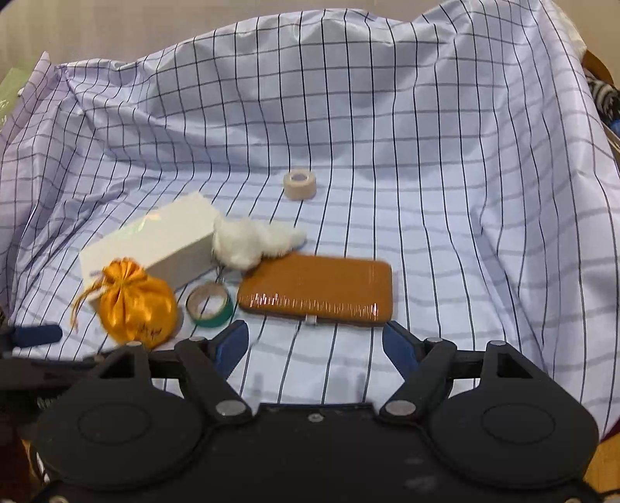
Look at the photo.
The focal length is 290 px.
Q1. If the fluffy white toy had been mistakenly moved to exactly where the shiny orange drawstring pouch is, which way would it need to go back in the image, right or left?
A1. right

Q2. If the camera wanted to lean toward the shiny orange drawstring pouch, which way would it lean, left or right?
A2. left

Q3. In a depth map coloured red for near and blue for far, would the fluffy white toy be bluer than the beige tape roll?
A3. no

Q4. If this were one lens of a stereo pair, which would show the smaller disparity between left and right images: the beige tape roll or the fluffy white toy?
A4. the beige tape roll

